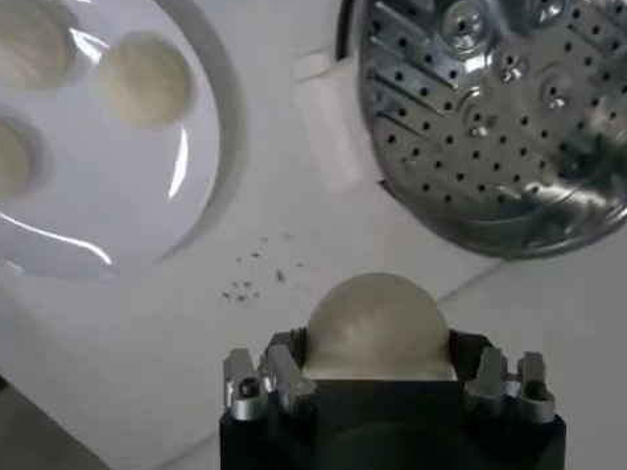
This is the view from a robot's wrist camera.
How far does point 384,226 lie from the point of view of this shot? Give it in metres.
0.546 m
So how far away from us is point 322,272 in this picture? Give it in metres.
0.558 m
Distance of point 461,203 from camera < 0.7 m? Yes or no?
Yes
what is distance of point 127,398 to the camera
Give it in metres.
0.582 m
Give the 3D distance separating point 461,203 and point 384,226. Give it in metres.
0.164 m
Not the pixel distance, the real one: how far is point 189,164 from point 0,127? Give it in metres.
0.176 m
